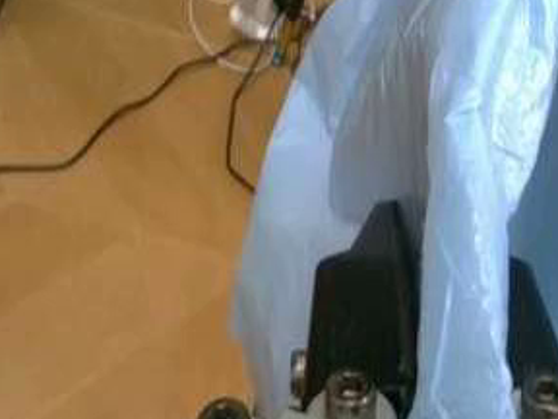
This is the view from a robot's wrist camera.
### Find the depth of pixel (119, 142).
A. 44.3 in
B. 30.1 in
A.

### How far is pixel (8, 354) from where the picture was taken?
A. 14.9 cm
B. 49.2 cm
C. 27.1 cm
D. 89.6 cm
D.

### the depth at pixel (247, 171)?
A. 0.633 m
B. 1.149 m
B.

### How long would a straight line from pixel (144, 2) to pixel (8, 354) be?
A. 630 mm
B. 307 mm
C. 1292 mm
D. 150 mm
A.

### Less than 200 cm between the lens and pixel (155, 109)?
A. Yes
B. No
A.

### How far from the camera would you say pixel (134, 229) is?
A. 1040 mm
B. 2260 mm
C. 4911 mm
A.

